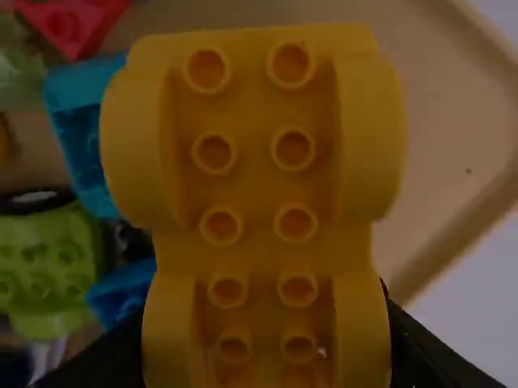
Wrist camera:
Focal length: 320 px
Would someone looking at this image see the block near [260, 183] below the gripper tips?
no

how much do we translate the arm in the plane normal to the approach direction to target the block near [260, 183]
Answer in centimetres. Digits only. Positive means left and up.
(+0.2, +4.6)

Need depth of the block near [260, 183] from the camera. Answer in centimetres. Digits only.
6.8

